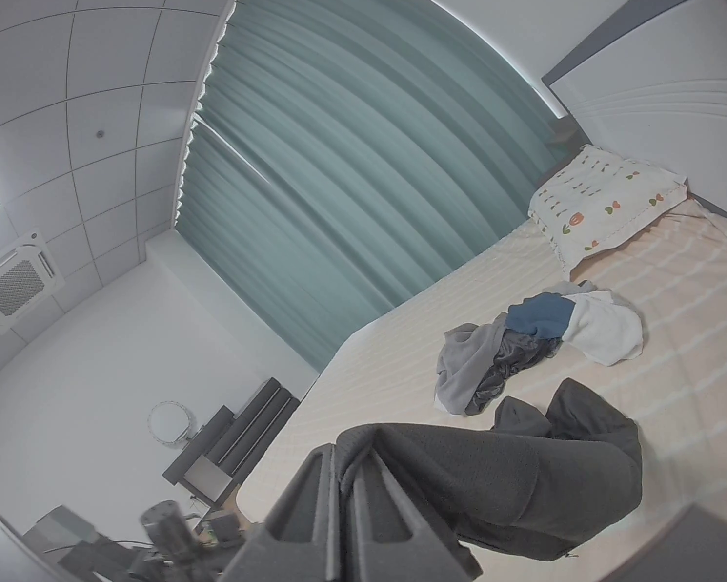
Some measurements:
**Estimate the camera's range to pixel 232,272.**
Its depth is about 2.82 meters.

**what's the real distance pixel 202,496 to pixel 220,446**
Around 0.64 meters.

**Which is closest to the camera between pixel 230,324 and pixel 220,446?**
pixel 220,446

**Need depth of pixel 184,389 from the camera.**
Depth: 2.36 meters.

